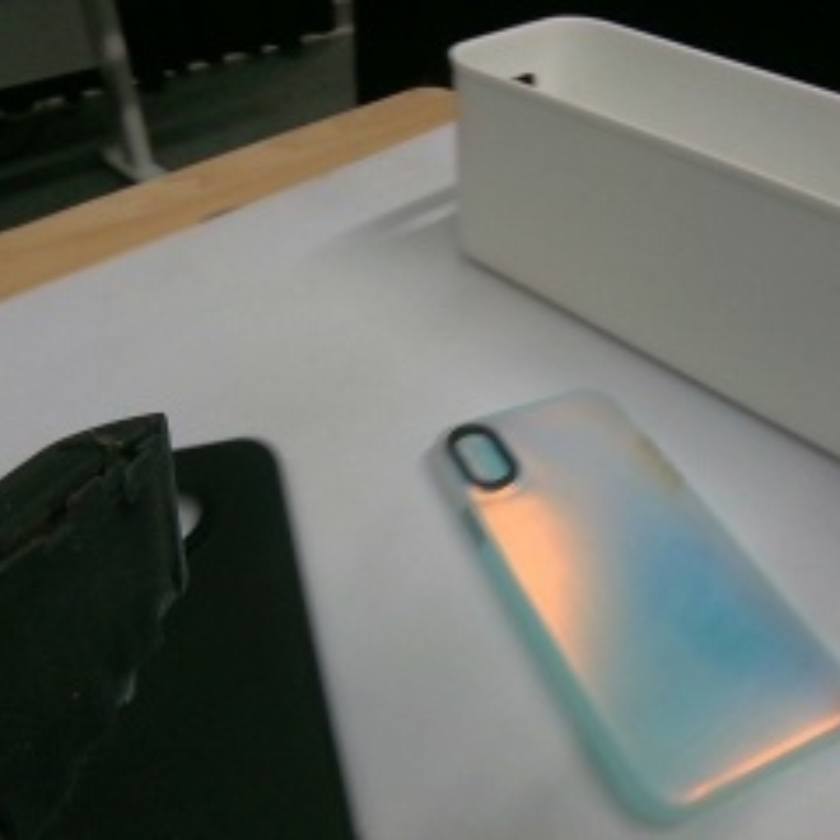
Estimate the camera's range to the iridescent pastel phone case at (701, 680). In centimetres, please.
21.7 centimetres from the camera.
